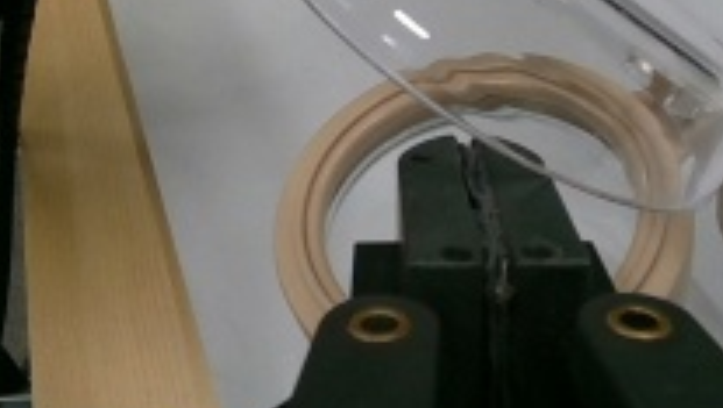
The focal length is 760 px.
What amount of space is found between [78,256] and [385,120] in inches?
7.22

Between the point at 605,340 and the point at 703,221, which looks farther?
the point at 703,221

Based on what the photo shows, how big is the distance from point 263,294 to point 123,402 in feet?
0.193

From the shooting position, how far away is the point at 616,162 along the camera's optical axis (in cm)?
12.8

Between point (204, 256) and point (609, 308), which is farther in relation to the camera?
point (204, 256)

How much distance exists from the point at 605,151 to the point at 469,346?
63mm

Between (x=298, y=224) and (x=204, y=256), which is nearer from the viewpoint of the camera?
(x=298, y=224)

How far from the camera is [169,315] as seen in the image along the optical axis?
27.4 centimetres

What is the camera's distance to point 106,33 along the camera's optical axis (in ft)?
1.214

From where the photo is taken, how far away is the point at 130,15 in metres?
0.357

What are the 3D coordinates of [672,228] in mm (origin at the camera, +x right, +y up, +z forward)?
(52, -4, 124)

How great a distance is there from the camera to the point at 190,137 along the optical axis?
0.300 meters

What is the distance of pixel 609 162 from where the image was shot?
0.128 m

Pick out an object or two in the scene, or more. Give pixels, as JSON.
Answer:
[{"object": "tan sealing ring", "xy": [312, 204]}]

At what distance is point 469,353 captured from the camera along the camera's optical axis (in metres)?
0.078

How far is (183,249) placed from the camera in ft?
0.881

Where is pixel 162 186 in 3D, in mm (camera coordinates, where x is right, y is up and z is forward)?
(-74, 7, 289)

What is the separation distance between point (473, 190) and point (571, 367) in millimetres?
30
